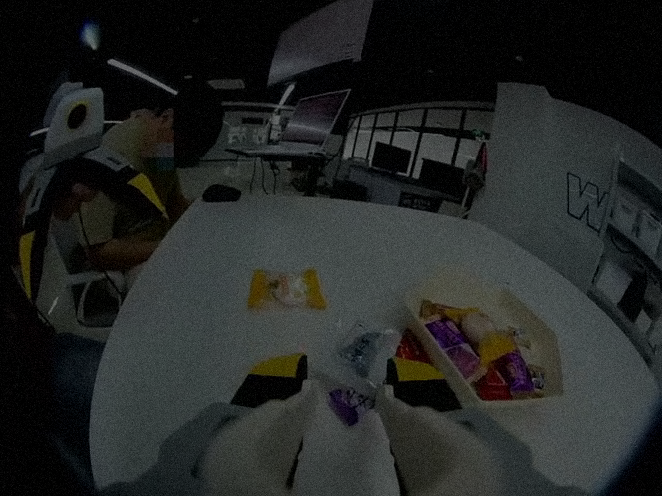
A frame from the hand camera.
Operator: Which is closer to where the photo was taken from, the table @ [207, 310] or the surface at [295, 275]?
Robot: The table @ [207, 310].
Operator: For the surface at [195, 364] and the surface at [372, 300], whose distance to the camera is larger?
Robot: The surface at [372, 300].
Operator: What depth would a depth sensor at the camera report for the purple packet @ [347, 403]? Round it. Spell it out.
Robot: Five inches.
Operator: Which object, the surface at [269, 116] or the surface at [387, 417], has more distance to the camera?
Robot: The surface at [269, 116].
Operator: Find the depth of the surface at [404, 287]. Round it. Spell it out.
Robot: Eleven inches.
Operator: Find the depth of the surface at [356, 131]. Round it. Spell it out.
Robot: Two hundred inches.
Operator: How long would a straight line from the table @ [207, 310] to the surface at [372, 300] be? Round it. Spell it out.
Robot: Seven inches.
